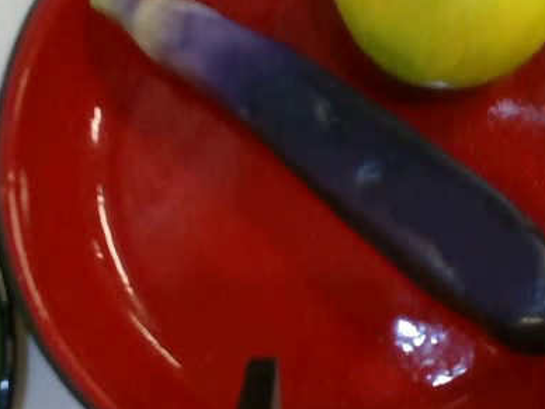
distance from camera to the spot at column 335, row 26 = 32.8 centimetres
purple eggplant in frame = yes
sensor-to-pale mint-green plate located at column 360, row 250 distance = not in frame
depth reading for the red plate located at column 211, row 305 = 31.3 centimetres
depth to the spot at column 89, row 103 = 32.2 centimetres
